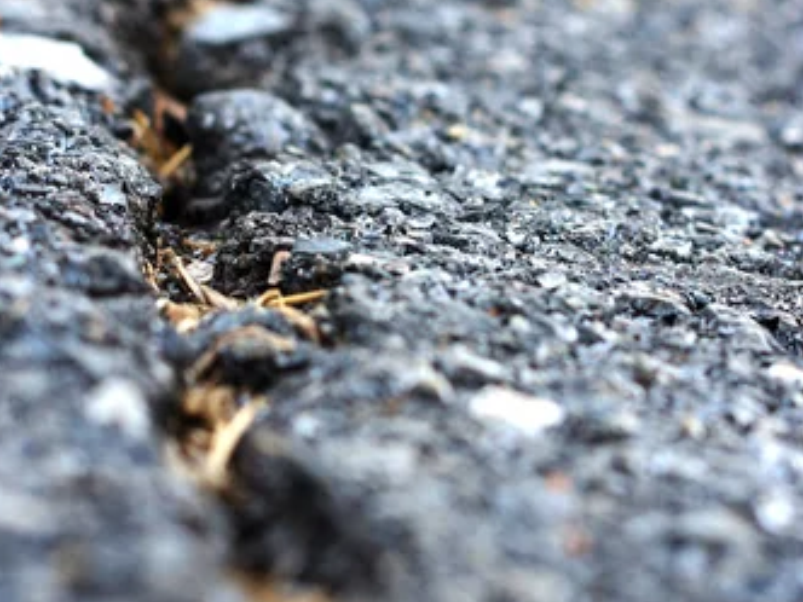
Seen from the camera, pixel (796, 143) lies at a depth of 358 millimeters.
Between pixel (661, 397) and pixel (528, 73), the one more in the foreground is pixel (661, 397).
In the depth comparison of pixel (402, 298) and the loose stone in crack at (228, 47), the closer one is pixel (402, 298).
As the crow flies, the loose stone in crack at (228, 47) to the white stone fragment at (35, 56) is 36 millimeters.
